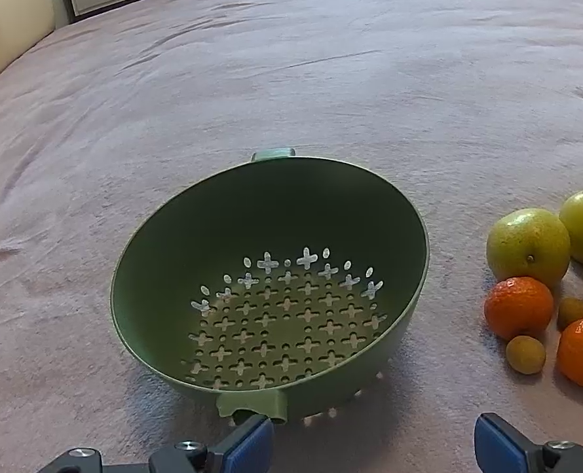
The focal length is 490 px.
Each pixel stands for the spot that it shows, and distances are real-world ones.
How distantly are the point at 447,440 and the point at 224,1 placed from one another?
127.8 centimetres

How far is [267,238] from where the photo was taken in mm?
389

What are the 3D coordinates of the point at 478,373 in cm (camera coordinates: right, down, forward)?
(11.9, 8.7, 28.9)

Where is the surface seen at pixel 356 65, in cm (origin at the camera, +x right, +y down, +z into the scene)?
(9.0, -26.2, 70.6)

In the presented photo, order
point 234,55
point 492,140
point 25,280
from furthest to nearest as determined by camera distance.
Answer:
point 234,55 → point 492,140 → point 25,280

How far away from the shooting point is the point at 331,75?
68.2 cm

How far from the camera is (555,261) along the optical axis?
29.9 cm

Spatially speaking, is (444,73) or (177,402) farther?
(444,73)

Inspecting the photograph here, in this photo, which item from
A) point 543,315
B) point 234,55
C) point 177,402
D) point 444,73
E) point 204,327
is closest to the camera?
point 543,315

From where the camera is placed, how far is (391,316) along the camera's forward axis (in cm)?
31.8

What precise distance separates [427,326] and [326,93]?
40.6 centimetres

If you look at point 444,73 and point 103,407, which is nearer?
point 103,407

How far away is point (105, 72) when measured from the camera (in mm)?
926

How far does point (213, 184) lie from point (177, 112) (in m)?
0.358

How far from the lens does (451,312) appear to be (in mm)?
331

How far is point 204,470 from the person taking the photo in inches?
3.79

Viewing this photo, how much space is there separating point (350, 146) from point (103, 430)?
0.367 m

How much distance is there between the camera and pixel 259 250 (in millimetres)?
392

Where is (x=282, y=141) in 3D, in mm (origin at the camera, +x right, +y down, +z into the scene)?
(-12, -108, 549)

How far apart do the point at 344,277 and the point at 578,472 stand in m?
0.297

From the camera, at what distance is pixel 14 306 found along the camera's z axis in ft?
1.372

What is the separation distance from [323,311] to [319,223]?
69mm

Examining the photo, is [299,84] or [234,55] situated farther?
[234,55]
